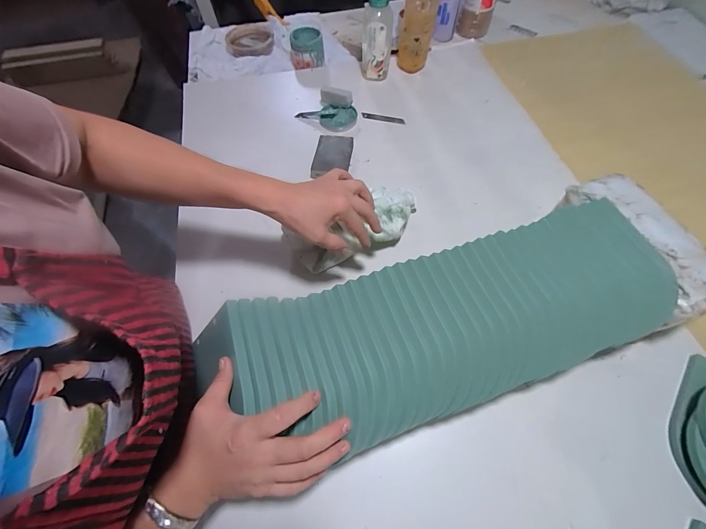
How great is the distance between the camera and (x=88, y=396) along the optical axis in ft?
0.708

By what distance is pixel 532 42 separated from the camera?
79.6 centimetres

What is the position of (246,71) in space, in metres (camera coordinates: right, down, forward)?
(-0.275, -0.498, 0.783)

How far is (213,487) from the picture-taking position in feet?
0.934

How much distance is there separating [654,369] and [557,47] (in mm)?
769

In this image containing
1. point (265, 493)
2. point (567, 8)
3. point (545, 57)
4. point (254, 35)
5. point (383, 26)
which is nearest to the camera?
point (265, 493)

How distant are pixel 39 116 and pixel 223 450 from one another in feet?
1.057

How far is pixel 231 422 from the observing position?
0.285 meters

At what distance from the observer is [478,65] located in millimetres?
737

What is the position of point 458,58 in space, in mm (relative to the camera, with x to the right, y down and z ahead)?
(260, -508, 750)

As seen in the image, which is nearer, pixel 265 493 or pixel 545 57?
pixel 265 493

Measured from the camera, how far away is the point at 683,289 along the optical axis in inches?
14.53

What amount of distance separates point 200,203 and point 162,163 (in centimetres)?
5.8

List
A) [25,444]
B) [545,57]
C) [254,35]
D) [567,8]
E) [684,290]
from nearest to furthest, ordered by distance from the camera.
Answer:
[25,444] → [684,290] → [545,57] → [254,35] → [567,8]

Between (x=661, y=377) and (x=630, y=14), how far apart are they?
3.267 ft

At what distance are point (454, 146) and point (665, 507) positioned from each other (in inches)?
23.70

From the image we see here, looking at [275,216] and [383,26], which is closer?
[275,216]

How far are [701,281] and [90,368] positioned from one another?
2.082ft

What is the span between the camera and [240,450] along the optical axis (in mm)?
274

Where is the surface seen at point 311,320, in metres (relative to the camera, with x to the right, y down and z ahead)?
(-0.048, 0.065, 0.357)

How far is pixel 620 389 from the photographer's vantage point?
40.7 cm

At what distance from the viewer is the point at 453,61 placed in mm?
748

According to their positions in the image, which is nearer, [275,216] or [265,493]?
[265,493]
